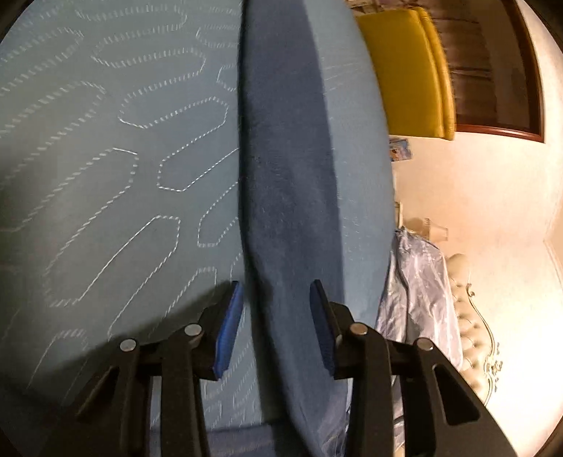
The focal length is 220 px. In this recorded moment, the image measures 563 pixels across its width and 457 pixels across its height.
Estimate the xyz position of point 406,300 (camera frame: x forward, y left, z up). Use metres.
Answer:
(0.935, -0.609, -0.350)

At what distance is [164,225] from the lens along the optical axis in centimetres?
9.1

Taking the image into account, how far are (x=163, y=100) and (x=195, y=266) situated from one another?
0.084 m

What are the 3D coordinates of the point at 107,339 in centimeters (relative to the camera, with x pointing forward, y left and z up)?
(6.3, 7.2, -4.5)

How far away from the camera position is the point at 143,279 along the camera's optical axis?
3.20 inches

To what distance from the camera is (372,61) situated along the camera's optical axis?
92.9 cm

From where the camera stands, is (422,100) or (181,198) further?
(422,100)

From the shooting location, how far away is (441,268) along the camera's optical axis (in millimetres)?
1161

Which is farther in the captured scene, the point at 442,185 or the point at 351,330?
the point at 442,185

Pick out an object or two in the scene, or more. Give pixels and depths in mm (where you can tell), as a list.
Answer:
- tufted headboard [472, 320]
- bed cover [115, 175]: 69 mm

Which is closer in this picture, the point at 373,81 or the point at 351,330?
the point at 351,330

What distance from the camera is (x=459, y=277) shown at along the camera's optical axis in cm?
143.8

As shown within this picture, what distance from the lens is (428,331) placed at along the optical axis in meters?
0.765

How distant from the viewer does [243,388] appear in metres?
0.138

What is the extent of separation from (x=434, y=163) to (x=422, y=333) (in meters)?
1.637

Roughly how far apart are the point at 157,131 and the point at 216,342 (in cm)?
9.2

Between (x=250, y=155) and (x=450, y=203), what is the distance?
2408 millimetres

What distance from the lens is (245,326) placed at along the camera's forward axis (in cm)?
14.2
